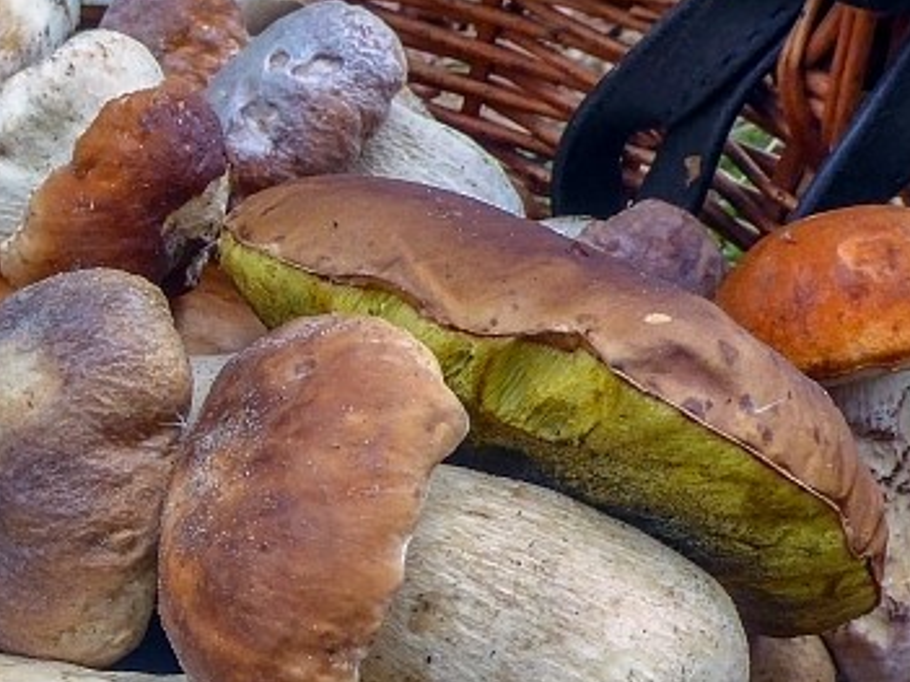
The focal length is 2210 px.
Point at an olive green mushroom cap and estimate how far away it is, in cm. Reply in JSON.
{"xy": [592, 385], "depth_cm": 37.5}
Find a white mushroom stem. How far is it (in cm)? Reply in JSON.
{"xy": [908, 579], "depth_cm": 44.1}
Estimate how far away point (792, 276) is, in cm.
42.1
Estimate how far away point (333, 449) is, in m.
0.37
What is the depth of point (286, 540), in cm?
36.6
